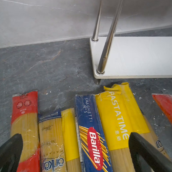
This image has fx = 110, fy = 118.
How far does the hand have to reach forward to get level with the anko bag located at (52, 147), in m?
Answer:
Still 0.118 m.
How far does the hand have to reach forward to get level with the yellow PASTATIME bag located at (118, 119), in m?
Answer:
Still 0.153 m.
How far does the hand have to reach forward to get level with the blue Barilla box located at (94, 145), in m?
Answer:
Still 0.104 m.
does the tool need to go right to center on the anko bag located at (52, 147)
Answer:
no
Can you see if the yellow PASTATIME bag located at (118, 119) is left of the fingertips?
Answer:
no
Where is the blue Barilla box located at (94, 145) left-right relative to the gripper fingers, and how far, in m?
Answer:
Close to 0.046 m right.
